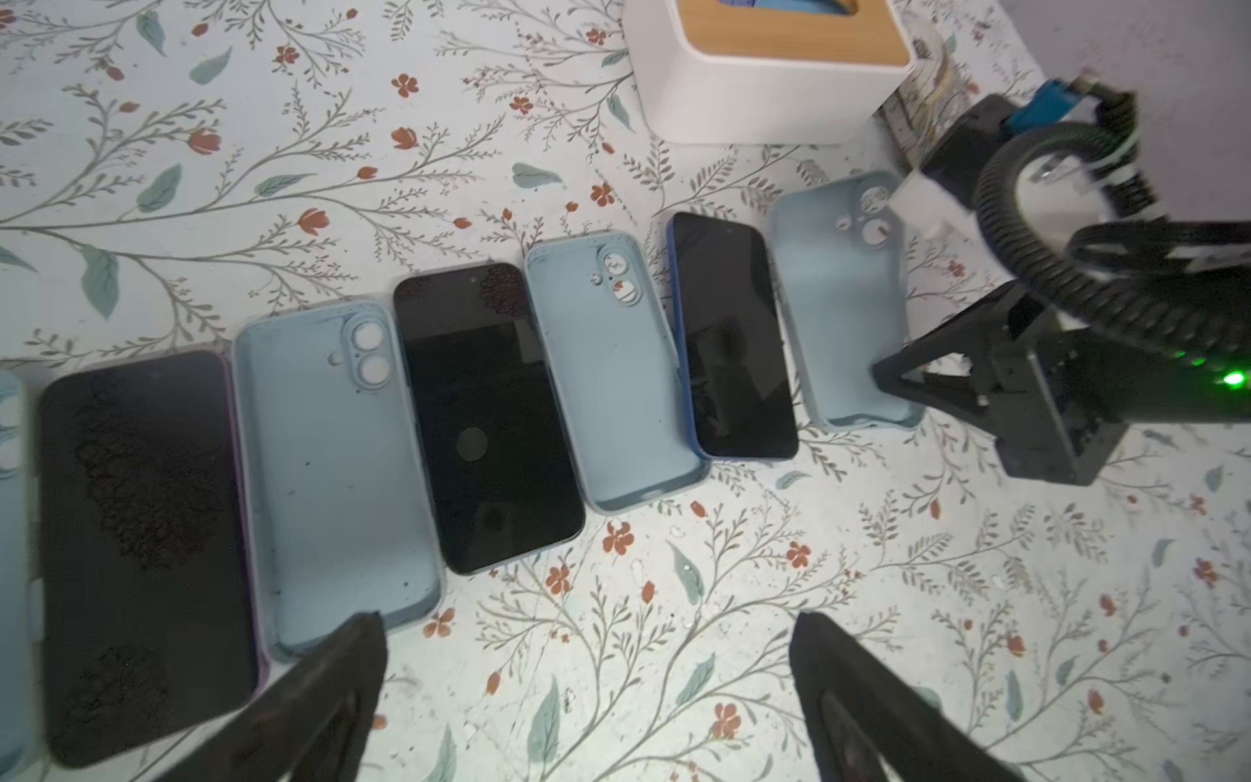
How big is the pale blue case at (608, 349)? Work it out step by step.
Actual size ~ 15.1 cm
Endpoints: (576, 238), (652, 500)
Apparent size = sqrt((652 - 576)**2 + (500 - 238)**2) = 273 px
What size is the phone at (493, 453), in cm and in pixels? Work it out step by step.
Actual size ~ 14.5 cm
Endpoints: (448, 270), (519, 556)
Apparent size = sqrt((519 - 448)**2 + (556 - 270)**2) = 295 px
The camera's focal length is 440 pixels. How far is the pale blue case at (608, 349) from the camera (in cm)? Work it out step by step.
Distance from the camera = focal length * actual size / apparent size = 440 * 15.1 / 273 = 24.3 cm
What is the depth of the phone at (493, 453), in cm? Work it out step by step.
Distance from the camera = focal length * actual size / apparent size = 440 * 14.5 / 295 = 21.6 cm
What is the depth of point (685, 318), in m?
0.266
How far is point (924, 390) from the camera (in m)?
0.254
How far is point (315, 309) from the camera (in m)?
0.221
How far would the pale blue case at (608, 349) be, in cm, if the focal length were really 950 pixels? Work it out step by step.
Distance from the camera = focal length * actual size / apparent size = 950 * 15.1 / 273 = 52.5 cm
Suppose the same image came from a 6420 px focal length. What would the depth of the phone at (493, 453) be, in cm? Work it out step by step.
Distance from the camera = focal length * actual size / apparent size = 6420 * 14.5 / 295 = 315.6 cm
